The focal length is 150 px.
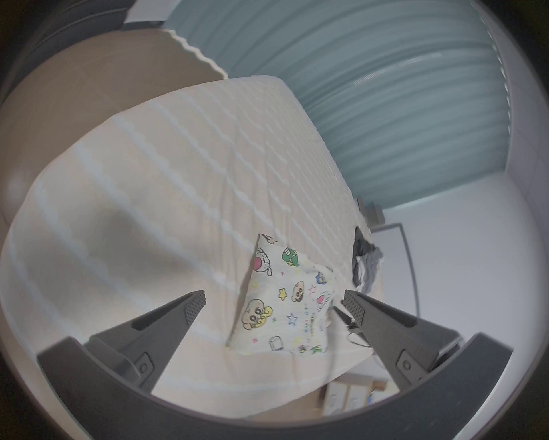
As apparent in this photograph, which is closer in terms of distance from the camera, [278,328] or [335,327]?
[278,328]

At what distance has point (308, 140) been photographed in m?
0.766

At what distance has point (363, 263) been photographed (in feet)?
2.495

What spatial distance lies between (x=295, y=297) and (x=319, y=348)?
16.0 cm

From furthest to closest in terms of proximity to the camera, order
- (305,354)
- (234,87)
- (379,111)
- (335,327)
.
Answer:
(379,111) → (335,327) → (234,87) → (305,354)

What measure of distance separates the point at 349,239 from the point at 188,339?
35.18 inches

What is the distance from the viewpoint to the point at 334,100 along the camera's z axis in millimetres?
986

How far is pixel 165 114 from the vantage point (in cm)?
19.1

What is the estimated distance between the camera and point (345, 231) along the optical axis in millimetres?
815

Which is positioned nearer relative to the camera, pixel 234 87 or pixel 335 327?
pixel 234 87

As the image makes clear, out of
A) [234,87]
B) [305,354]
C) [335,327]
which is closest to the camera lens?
[305,354]

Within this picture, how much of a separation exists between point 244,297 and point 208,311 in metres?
0.064

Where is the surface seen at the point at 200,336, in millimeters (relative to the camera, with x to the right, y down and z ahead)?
(-97, 152, 150)

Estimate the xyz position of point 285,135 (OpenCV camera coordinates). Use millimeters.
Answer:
(44, -327, 529)

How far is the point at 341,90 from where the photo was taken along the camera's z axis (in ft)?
2.947

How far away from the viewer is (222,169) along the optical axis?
10.39 inches

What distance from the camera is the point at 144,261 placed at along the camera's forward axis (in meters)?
0.134

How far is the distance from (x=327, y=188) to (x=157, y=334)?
81.7 cm

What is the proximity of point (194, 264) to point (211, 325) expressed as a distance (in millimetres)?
88

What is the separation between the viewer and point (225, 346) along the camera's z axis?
168mm

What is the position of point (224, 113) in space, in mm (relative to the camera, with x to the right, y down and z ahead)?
(-122, -262, 305)

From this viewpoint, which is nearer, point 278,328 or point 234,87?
point 278,328

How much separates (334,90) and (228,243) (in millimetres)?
1413
